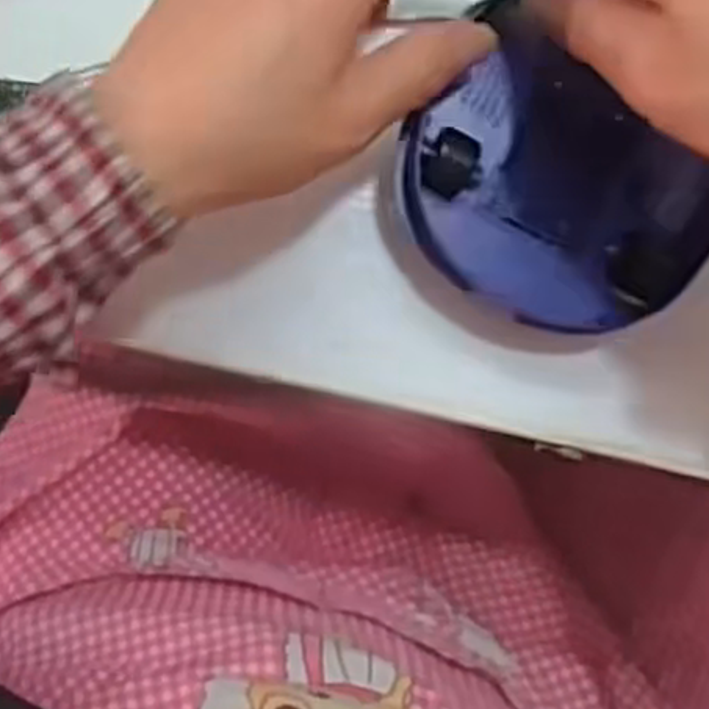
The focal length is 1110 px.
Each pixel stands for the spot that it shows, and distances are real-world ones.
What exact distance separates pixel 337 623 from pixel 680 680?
0.187 meters

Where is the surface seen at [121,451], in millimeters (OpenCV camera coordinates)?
(-109, 45, 511)

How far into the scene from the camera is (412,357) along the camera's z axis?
0.395m

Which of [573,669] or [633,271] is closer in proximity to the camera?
[633,271]

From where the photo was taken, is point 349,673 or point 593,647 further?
point 593,647

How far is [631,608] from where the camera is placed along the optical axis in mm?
564

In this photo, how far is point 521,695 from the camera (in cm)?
49.5

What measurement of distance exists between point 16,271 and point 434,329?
0.564 ft

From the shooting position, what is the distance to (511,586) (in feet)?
1.855

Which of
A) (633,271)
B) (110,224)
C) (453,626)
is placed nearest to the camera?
(110,224)

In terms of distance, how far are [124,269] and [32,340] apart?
0.030 meters

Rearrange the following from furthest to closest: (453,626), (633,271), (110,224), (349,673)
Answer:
1. (453,626)
2. (349,673)
3. (633,271)
4. (110,224)

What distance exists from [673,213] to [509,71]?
2.74 inches

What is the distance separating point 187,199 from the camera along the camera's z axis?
11.18 inches

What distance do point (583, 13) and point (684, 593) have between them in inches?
13.79

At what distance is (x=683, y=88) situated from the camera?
27.8cm

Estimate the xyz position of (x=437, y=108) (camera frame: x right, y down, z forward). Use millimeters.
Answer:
(26, -79, 354)

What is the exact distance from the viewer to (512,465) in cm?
57.2

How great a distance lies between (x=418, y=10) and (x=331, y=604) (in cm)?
24.4

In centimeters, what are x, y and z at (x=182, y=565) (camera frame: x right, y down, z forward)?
(-7.5, 9.0, 48.3)

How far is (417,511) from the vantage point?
584 mm

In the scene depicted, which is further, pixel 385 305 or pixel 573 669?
pixel 573 669

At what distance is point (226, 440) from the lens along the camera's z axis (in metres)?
0.542
